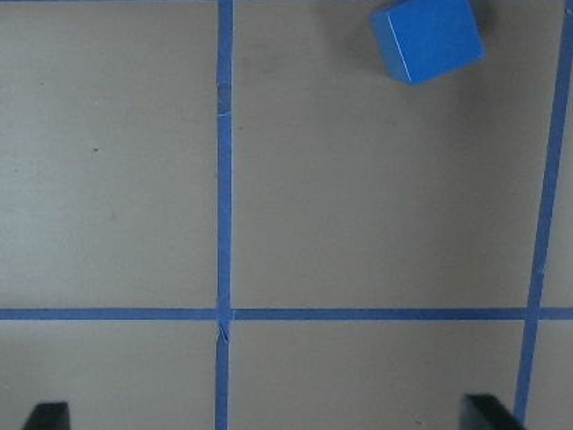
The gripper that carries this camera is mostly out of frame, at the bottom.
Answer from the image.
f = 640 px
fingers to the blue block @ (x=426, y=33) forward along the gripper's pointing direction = 248 mm
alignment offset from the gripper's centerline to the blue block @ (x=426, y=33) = 118 mm to the right / 122 mm up
